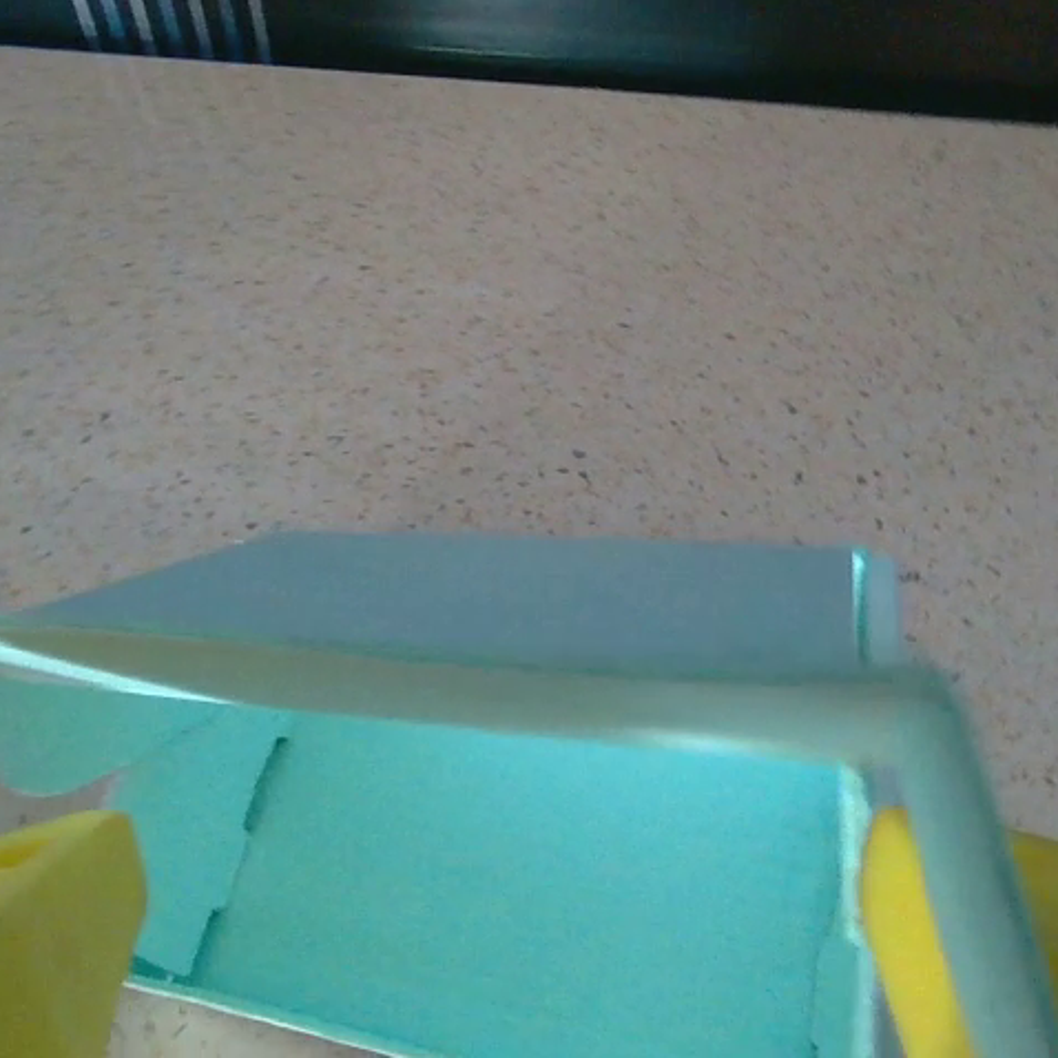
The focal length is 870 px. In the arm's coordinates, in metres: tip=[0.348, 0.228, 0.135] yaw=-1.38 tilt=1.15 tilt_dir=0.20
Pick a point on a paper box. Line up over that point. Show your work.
Paper box: pixel (525, 882)
Going straight down, the gripper lands at: (512, 1040)
Gap right in the picture ≈ 0.004 m
Gap up in the picture ≈ 0.031 m
Picture right, in the arm's axes = (cos(yaw), sin(yaw)) = (cos(-1.38), sin(-1.38)) = (0.190, -0.982)
Picture up, in the arm's axes = (-sin(yaw), cos(yaw)) = (0.982, 0.190)
Move = gap right × picture right + gap up × picture up = 0.004 × (0.190, -0.982) + 0.031 × (0.982, 0.190) = (0.031, 0.002) m
New position = tip + move = (0.348, 0.228) + (0.031, 0.002) = (0.379, 0.230) m
Distance to move = √(0.031² + 0.002²) = 0.031 m
Lined up before moving (within 0.02 m)? 0.031 ≥ 0.02, so no
